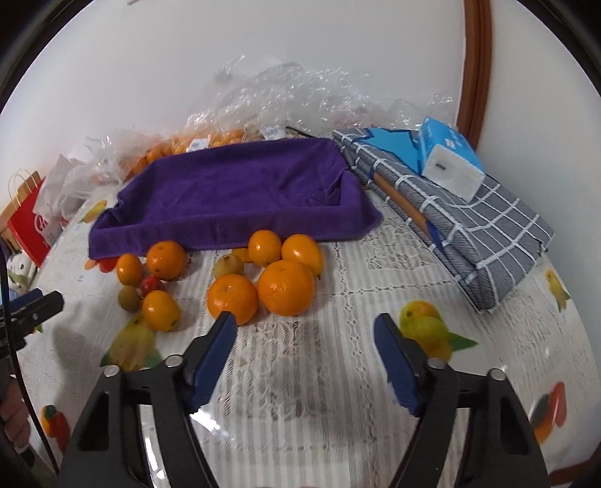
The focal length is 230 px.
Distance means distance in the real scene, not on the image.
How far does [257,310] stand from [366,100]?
461 millimetres

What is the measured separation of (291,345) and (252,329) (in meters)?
0.033

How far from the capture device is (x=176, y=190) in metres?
0.311

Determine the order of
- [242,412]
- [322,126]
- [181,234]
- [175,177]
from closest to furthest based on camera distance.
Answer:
[242,412], [181,234], [175,177], [322,126]

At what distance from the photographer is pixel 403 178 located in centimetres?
22.9

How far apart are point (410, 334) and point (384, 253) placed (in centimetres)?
8.8

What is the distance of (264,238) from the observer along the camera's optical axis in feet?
0.655

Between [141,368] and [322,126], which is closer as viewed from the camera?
[141,368]

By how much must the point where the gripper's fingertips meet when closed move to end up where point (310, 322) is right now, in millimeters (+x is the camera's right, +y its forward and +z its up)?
(3, 43, -15)

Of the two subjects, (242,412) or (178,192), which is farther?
(178,192)

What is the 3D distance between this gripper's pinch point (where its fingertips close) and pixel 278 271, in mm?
48

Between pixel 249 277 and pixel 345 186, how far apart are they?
0.142m

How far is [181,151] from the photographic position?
405 millimetres

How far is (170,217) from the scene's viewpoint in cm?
26.2

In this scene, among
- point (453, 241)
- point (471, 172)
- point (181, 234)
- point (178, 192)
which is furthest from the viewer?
point (178, 192)

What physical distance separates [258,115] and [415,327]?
45.8 centimetres

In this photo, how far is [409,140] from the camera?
34.8 cm

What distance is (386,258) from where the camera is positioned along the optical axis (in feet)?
0.701

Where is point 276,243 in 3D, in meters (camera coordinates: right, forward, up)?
(-0.025, 0.201, 0.011)

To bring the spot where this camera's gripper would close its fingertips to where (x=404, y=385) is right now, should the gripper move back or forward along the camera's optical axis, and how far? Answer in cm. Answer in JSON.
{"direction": "back", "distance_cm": 6.1}

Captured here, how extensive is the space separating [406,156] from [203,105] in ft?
1.448

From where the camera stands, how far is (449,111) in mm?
427

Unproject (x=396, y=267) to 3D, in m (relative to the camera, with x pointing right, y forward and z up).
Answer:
(0.085, 0.206, -0.012)

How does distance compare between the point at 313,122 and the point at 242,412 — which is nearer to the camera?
the point at 242,412

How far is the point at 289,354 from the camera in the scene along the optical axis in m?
0.154

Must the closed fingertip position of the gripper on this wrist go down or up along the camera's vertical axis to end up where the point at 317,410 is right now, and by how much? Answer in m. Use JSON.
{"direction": "down", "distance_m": 0.063}

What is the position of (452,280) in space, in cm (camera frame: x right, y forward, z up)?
(14.4, 19.1, -2.5)
